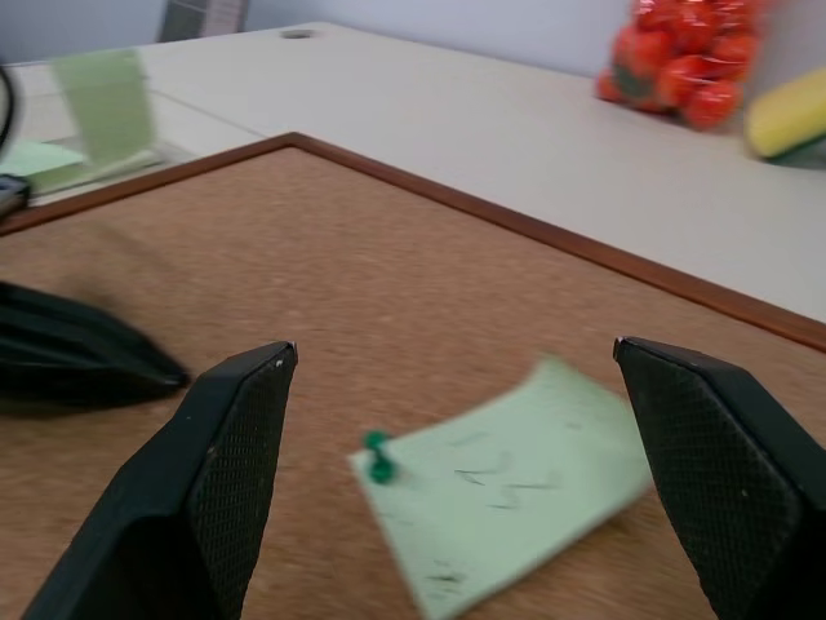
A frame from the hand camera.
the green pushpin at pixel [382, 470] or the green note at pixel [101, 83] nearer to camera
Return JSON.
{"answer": "green pushpin"}

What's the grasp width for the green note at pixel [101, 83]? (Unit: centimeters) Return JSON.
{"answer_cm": 4.5}

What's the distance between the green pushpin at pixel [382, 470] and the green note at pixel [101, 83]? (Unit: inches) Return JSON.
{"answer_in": 12.0}

